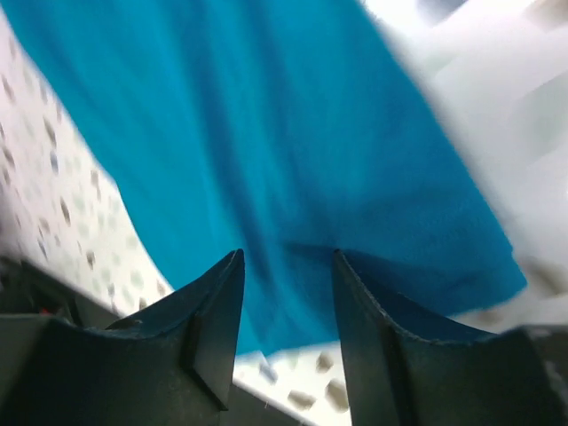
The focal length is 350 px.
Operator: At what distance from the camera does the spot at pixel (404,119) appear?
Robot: 12.0 centimeters or so.
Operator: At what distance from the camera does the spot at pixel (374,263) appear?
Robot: 14.6 centimeters or so.
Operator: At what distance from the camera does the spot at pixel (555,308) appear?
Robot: 11.4 centimeters or so.
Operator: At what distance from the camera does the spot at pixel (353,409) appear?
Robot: 10.7 centimeters or so.
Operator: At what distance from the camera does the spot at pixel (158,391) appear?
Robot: 6.0 centimeters or so.
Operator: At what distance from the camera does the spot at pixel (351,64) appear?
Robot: 12.3 centimeters or so.
